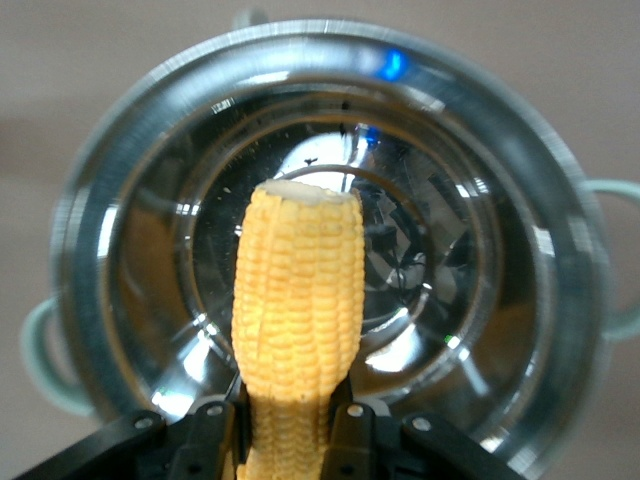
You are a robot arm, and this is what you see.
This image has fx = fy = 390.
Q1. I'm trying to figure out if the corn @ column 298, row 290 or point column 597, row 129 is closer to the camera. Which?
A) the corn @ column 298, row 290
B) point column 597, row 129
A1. A

